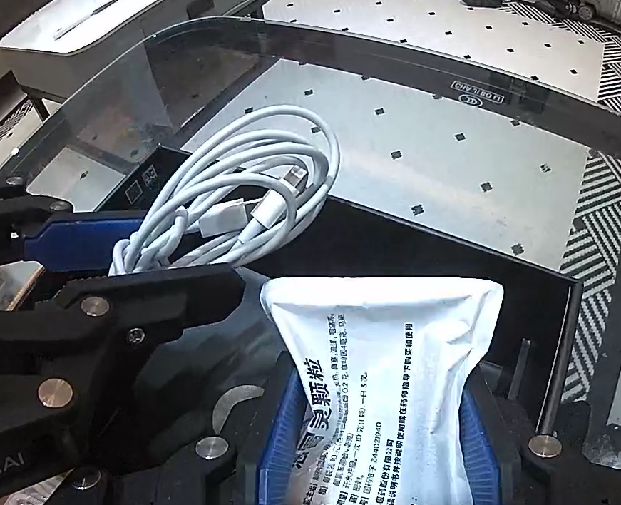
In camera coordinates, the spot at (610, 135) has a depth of 272 millimeters.
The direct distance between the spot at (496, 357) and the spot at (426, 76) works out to 253 millimeters.
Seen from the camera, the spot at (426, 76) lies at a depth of 326 millimeters.
